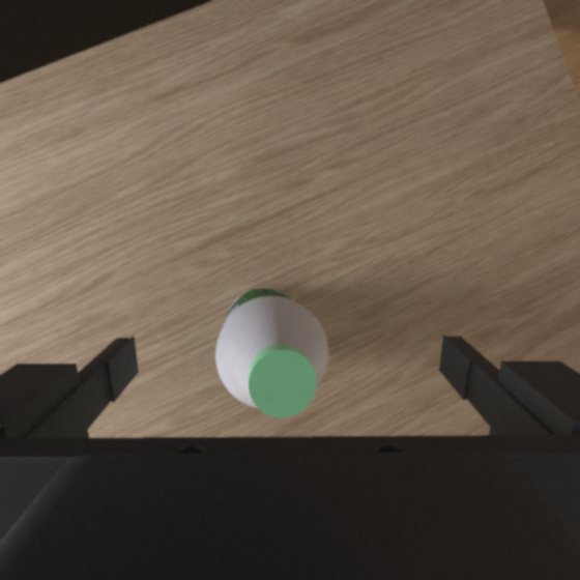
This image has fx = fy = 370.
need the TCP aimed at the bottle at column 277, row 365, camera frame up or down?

down

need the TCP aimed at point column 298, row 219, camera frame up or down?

up

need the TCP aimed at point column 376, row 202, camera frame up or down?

up

